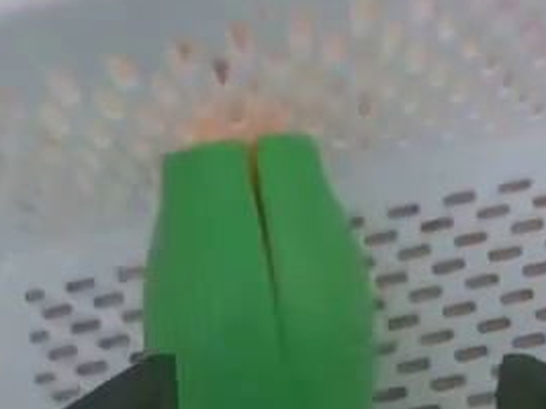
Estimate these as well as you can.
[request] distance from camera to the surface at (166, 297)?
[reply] 14.2 centimetres
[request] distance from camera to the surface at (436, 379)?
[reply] 15.9 centimetres
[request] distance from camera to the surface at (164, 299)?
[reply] 14.2 centimetres
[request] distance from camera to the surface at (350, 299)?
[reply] 14.4 centimetres
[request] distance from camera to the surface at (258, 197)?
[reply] 14.6 centimetres
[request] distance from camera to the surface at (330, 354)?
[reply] 13.8 centimetres
